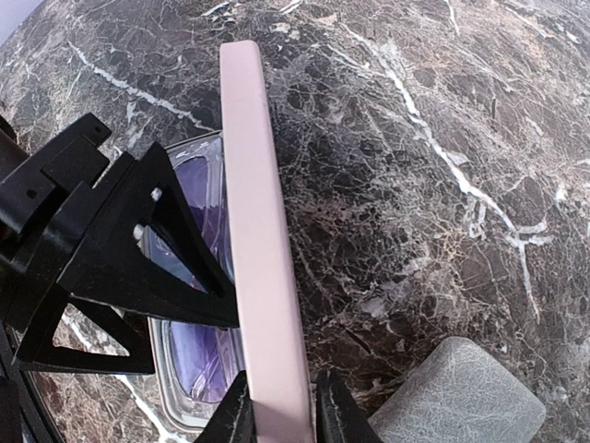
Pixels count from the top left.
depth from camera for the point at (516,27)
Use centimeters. 17.3 cm
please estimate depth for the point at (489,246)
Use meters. 0.146 m
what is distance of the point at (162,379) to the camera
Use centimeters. 15.2 cm
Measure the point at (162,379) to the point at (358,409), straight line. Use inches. 5.0 in
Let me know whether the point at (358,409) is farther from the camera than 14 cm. no
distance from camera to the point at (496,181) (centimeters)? 15.3 cm
